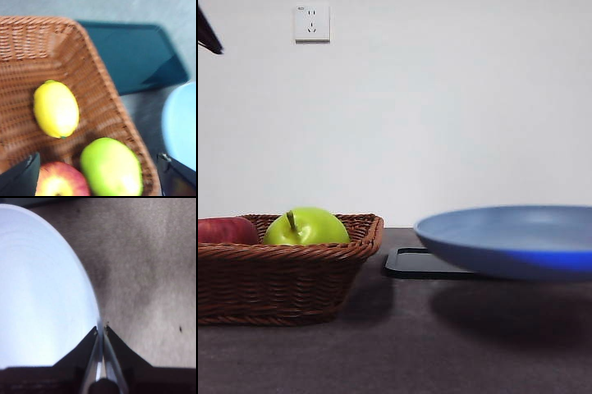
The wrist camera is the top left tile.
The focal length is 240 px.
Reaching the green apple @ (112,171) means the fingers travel 1.5cm right, 8.7cm down and 11.7cm forward.
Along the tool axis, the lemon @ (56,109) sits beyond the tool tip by 16.1cm.
